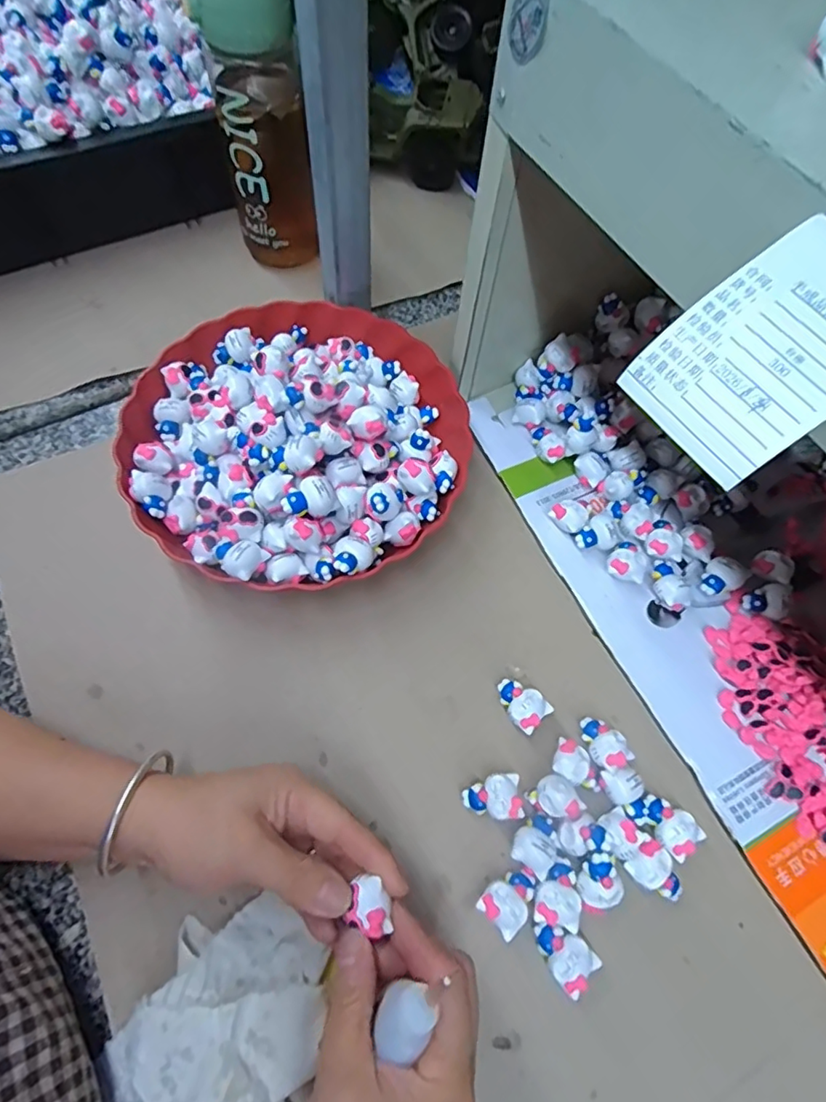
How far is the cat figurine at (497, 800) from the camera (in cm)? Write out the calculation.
Opposite edges: (461, 797), (523, 797)
Physical span ≈ 3.8 cm
Span in the image = 523 − 461 = 62 px
Focal length ≈ 560 px
Distance = focal length × physical span / span in the image = 560 × 3.8 / 62 = 34.3 cm
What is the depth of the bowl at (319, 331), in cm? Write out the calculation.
Opposite edges: (113, 445), (474, 445)
Physical span ≈ 26.1 cm
Span in the image = 474 − 113 = 361 px
Distance = focal length × physical span / span in the image = 560 × 26.1 / 361 = 40.5 cm
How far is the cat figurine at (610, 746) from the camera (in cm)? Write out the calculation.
Opposite edges: (589, 717), (617, 769)
Physical span ≈ 3.8 cm
Span in the image = √((617 − 589)² + (769 − 717)²) = 59 px
Distance = focal length × physical span / span in the image = 560 × 3.8 / 59 = 36.1 cm
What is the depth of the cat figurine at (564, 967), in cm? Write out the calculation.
Opposite edges: (535, 926), (585, 992)
Physical span ≈ 4.6 cm
Span in the image = √((585 − 535)² + (992 − 926)²) = 83 px
Distance = focal length × physical span / span in the image = 560 × 4.6 / 83 = 31.0 cm
